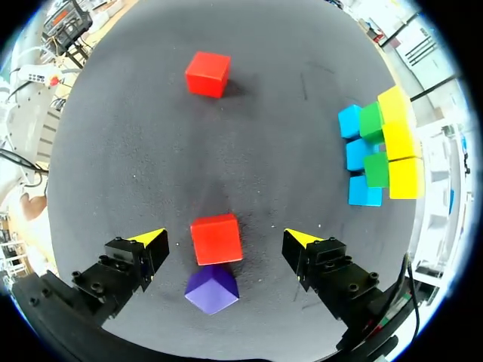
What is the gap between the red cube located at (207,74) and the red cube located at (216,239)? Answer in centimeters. 9.6 cm
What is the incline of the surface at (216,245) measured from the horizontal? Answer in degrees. 1°
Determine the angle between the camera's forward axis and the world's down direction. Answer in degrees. 8°
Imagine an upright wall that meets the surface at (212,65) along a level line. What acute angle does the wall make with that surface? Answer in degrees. 89°
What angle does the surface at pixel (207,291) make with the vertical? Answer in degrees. 89°
